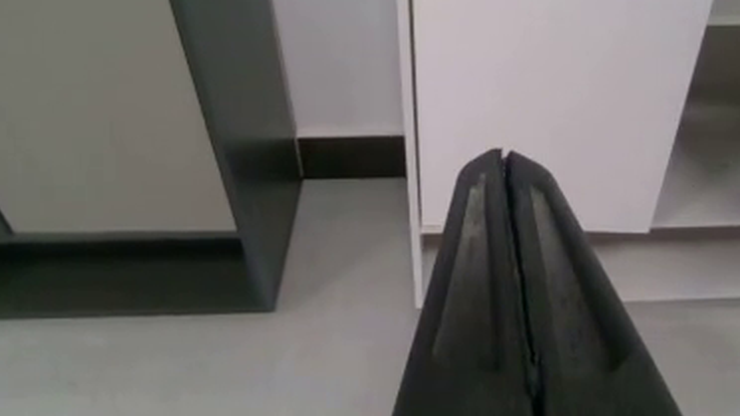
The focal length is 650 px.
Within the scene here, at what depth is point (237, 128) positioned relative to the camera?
667 mm

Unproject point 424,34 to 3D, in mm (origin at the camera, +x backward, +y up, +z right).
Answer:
(-533, 142, 45)

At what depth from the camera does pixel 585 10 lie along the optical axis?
1.663 feet

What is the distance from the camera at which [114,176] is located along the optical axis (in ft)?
2.14

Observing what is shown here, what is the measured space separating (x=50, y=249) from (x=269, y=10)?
394 mm

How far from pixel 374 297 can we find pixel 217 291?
0.18m

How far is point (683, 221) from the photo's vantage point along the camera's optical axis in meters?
0.67

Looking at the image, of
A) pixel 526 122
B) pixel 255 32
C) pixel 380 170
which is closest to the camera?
pixel 526 122

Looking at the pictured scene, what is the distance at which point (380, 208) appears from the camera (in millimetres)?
901

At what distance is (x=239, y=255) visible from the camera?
78.7 cm

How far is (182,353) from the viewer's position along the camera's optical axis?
758 mm

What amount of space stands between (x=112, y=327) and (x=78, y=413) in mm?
107

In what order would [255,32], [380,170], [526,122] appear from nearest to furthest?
1. [526,122]
2. [255,32]
3. [380,170]

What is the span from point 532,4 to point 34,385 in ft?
2.12

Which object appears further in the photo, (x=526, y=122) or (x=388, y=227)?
(x=388, y=227)

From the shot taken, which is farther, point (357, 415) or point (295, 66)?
point (295, 66)

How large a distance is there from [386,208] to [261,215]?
0.22 m

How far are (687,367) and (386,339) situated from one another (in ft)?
1.10

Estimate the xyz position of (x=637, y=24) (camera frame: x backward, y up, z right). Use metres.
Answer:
(-0.510, 0.150, 0.218)

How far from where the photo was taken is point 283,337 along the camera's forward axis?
76.3 centimetres

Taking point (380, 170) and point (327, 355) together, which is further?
point (380, 170)

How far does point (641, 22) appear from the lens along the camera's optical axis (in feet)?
1.67

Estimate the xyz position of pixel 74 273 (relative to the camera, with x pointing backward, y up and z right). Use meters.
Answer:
(-0.808, -0.076, -0.341)
